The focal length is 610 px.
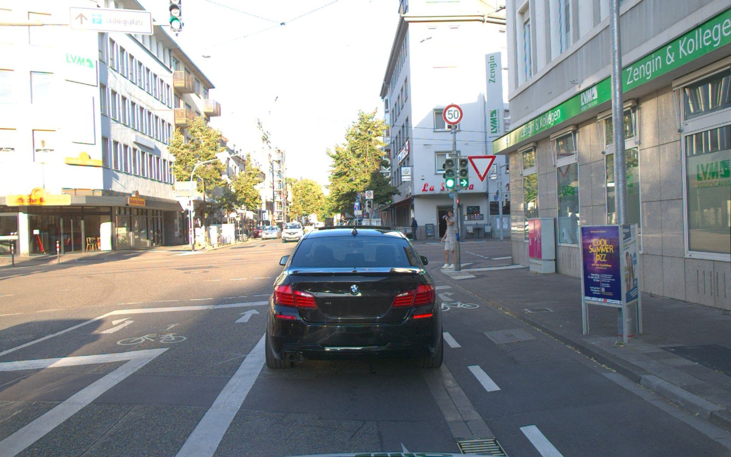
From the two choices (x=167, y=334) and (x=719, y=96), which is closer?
(x=167, y=334)

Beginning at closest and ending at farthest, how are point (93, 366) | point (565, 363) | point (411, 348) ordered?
point (411, 348) → point (565, 363) → point (93, 366)

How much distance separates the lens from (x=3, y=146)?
33.2 meters

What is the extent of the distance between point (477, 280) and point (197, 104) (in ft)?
174

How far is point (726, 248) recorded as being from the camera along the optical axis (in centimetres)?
848

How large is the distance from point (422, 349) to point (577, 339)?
94.9 inches

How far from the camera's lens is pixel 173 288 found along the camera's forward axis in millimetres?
14697

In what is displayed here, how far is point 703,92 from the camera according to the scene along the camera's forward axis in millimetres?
9444

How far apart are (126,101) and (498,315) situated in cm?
3776

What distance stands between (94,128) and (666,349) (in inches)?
1412

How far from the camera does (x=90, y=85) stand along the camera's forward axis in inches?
1402

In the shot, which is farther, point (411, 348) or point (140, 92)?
point (140, 92)

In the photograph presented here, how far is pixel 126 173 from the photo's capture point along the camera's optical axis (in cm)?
4078

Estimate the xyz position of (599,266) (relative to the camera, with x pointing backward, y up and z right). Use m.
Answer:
(-7.25, -0.46, 2.68)

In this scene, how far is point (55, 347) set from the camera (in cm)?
785

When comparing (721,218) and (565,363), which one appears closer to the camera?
(565,363)

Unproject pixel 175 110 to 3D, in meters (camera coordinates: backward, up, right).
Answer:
(-53.11, 9.40, -16.94)

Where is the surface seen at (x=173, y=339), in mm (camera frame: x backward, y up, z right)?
(-8356, -1489, -2696)

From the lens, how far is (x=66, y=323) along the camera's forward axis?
9892mm

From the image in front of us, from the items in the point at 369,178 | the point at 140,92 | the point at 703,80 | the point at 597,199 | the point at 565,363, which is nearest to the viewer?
the point at 565,363

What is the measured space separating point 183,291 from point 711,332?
1100 cm

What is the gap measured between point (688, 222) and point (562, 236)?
5650 millimetres

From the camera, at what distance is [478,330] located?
8.62m
